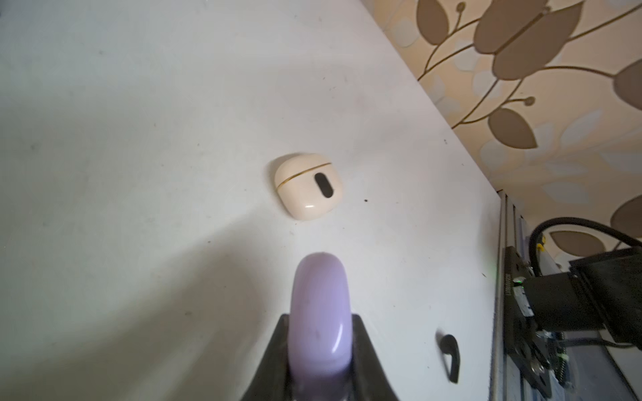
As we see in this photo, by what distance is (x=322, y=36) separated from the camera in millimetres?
309

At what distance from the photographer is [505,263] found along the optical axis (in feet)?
1.128

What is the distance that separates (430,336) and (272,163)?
187 millimetres

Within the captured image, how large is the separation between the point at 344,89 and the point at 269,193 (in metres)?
0.191

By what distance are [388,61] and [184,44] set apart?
379 millimetres

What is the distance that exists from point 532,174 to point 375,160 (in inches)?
18.31

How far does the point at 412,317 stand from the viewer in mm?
186

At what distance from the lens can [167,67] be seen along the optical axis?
152 mm

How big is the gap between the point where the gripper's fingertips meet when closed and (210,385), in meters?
0.056

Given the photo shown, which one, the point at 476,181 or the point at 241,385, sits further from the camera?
the point at 476,181

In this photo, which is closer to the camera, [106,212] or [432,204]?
[106,212]

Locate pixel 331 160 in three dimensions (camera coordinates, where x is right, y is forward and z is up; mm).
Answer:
(11, 210, 34)

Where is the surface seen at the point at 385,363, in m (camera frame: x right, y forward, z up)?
(0.045, 0.154, -0.106)

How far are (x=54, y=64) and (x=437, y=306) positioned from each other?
1.016ft

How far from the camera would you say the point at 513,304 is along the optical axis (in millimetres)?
282

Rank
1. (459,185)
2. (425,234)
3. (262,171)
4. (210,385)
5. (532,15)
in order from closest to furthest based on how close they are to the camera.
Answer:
(210,385), (262,171), (425,234), (459,185), (532,15)

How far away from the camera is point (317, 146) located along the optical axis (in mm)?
207

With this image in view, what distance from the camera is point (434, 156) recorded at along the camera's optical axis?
1.195 feet

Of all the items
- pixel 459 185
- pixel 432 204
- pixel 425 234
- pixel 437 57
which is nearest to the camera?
pixel 425 234

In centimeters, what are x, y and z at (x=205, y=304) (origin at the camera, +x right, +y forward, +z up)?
(-5.7, 11.0, -4.8)

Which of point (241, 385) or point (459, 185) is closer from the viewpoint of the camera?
point (241, 385)

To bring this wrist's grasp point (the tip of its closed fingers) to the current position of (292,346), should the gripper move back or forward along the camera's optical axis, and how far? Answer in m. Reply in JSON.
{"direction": "back", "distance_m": 0.019}

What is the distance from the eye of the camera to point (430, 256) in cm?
23.9

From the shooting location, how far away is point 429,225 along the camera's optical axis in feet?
0.867

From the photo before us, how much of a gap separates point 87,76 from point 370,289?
216 mm

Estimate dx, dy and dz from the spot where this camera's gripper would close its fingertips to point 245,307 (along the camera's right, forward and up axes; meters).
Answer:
(-0.040, 0.024, -0.003)

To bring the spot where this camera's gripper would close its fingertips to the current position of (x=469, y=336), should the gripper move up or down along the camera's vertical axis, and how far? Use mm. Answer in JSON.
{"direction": "down", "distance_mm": 76}
